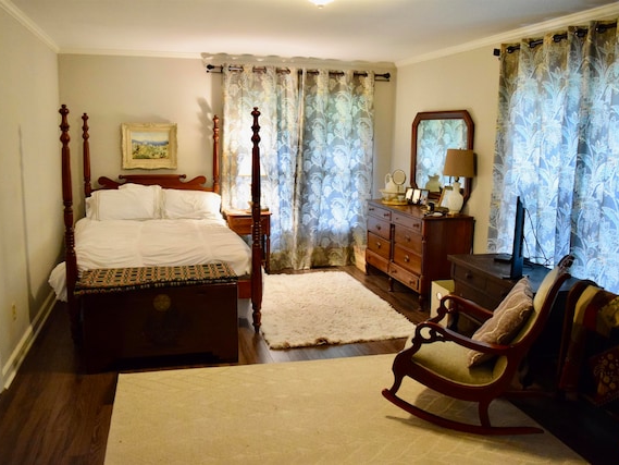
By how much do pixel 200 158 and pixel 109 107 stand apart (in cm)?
111

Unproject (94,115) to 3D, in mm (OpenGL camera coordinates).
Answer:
(-2316, 1251, -5670)

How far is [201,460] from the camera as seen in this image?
8.44ft

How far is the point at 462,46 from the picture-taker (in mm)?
5061

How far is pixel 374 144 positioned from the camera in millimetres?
6595

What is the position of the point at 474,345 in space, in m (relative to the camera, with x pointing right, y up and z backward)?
(0.84, -0.57, -2.70)

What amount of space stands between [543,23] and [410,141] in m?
2.26

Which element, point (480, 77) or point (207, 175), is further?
point (207, 175)

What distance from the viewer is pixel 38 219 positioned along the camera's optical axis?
4394 mm

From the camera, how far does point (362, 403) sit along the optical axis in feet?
10.3

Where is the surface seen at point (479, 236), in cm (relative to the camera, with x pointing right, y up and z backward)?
(156, -4, -491)

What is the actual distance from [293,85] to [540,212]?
3.19m

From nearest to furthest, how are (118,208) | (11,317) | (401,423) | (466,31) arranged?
(401,423), (11,317), (466,31), (118,208)

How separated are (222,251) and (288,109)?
2.52 meters

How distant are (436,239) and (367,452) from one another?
2.62 m

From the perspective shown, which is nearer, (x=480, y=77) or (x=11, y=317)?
(x=11, y=317)

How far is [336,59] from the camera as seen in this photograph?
20.2ft

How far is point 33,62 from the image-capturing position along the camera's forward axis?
4.37 meters

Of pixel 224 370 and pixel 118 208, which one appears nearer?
pixel 224 370

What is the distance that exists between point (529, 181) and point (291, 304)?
2.31 m

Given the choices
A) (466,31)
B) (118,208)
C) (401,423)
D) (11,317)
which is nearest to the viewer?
(401,423)

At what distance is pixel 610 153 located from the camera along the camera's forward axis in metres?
3.48

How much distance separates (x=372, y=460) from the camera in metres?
2.60
